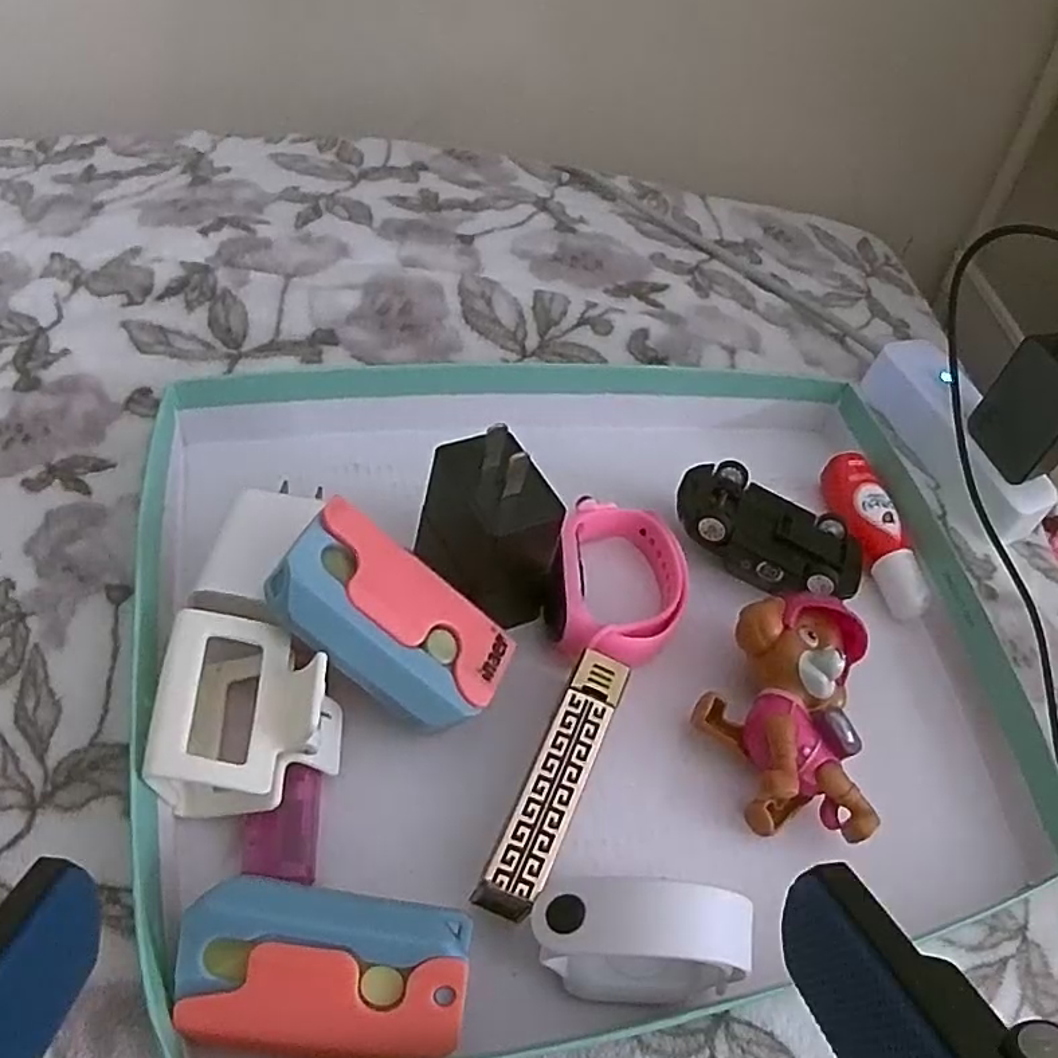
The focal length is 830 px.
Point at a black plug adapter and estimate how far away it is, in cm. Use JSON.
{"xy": [494, 517], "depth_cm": 22.6}
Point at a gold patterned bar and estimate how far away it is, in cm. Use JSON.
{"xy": [555, 779], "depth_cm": 21.6}
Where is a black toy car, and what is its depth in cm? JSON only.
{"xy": [768, 524], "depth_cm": 27.5}
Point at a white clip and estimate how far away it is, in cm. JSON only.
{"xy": [239, 733], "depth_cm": 20.9}
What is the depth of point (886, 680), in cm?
27.2
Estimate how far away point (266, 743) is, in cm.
20.9
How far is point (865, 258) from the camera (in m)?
0.465
